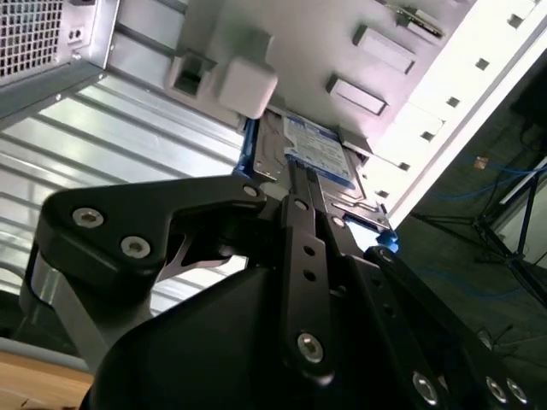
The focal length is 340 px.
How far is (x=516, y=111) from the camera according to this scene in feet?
3.755

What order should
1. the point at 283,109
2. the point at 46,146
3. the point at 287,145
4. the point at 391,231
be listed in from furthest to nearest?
the point at 46,146 > the point at 283,109 > the point at 287,145 > the point at 391,231

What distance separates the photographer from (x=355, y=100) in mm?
318

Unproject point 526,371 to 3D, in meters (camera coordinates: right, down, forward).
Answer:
(1.475, 0.976, 1.944)

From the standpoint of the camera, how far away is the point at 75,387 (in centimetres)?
81.4

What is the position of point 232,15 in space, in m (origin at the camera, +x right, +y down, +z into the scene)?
(-0.035, -0.163, 0.291)

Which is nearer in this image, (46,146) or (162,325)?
(162,325)

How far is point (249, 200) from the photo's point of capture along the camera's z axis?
0.377ft

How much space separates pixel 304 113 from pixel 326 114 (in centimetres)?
2.2

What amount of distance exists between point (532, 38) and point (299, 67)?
8.30 inches

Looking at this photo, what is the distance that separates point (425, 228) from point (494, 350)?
40.55 inches

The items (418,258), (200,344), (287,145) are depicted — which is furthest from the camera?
(418,258)

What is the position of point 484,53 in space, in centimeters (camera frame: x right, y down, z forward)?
(19.5, -13.8, 30.8)

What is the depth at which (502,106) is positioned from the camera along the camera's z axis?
1.139m

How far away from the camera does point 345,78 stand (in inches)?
12.45

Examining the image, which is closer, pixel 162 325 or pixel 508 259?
pixel 162 325

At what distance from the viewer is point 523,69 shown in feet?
1.035

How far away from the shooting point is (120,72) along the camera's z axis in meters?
0.323

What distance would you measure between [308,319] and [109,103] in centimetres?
34.3

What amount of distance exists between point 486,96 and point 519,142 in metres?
1.110

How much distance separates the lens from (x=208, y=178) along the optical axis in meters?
0.111

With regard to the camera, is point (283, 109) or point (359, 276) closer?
point (359, 276)

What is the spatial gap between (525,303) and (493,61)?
1781 mm
